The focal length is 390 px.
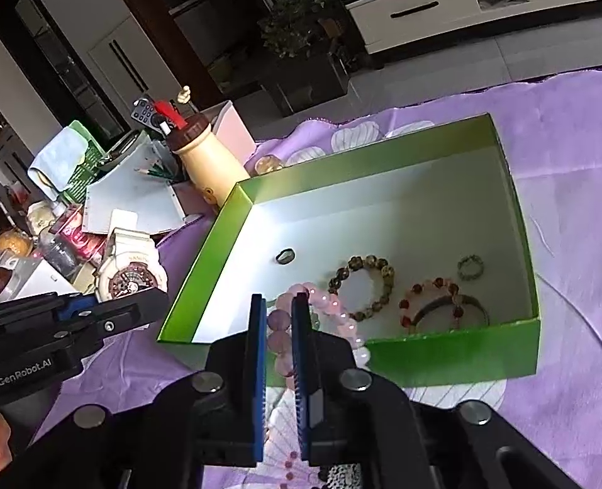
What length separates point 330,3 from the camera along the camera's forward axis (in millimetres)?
1654

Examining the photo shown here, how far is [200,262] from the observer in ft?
1.15

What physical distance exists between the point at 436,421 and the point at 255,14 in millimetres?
3996

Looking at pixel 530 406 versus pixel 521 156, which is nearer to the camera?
pixel 530 406

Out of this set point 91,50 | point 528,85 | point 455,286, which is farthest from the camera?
point 91,50

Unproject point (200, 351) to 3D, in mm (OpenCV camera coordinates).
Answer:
(-74, 81, 276)

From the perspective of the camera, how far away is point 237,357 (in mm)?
93

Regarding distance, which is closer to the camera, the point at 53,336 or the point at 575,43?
the point at 53,336

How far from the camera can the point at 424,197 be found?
366mm

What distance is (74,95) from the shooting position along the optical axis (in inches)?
129.49

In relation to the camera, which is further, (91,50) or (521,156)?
(91,50)

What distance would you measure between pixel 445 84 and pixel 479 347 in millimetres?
1467

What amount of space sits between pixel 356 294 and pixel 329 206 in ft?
0.39

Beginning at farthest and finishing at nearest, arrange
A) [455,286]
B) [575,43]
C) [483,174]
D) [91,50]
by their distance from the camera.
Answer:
[91,50] > [575,43] > [483,174] > [455,286]

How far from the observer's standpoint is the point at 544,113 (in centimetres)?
35.9

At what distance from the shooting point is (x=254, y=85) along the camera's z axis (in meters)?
2.63

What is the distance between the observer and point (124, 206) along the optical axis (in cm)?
54.8

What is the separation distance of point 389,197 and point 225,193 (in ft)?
0.73

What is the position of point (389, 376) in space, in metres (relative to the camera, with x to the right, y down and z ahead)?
(0.058, 0.086, 0.237)

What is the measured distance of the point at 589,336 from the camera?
0.655 ft

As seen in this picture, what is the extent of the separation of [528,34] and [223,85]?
2372 mm

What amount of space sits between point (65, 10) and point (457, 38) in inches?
111.61

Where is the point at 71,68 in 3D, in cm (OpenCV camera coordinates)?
(-225.2, -168.7, 302.0)
